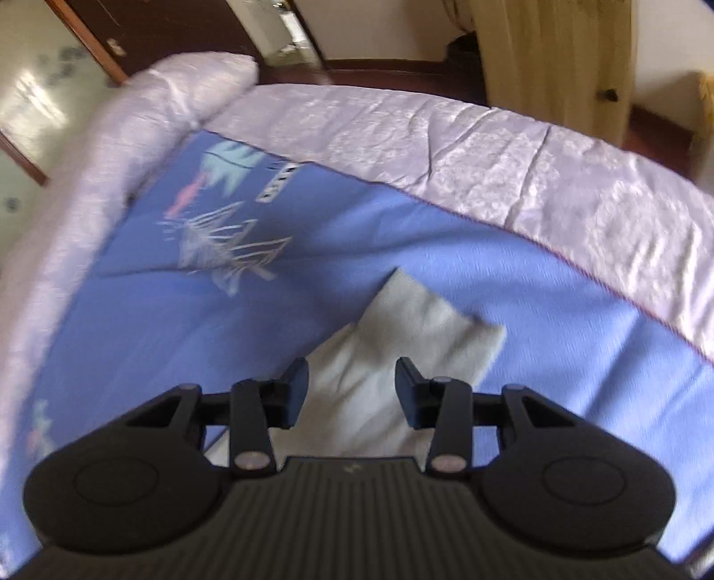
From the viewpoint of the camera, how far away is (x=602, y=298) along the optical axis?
0.146 metres

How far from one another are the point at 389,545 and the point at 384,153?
275 mm

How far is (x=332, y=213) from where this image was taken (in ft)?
0.828

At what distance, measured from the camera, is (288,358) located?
21.0cm

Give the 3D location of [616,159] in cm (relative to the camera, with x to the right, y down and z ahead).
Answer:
(19.7, -9.8, 17.6)

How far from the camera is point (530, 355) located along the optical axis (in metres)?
0.151

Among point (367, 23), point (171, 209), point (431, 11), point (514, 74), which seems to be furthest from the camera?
point (367, 23)

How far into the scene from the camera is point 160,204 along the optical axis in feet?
1.336

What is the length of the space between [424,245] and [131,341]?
1.021 feet

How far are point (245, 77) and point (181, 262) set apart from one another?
0.360 m

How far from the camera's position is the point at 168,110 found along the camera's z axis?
414 mm

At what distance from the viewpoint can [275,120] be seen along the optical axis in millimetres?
383

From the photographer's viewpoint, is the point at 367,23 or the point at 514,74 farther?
the point at 367,23

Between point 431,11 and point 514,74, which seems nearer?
point 514,74

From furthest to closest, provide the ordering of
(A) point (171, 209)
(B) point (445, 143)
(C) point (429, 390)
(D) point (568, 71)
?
1. (D) point (568, 71)
2. (A) point (171, 209)
3. (B) point (445, 143)
4. (C) point (429, 390)

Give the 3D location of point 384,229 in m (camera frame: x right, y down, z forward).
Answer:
(0.021, -0.041, 0.224)

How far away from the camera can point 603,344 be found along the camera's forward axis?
0.136m

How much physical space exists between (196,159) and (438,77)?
1080 millimetres

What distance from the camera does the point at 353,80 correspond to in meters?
1.330

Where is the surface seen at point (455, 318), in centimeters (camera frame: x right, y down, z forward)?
(5.6, 1.6, 17.7)

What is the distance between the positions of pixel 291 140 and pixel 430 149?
0.552ft

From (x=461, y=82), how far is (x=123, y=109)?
1.084m

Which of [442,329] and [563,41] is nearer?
[442,329]
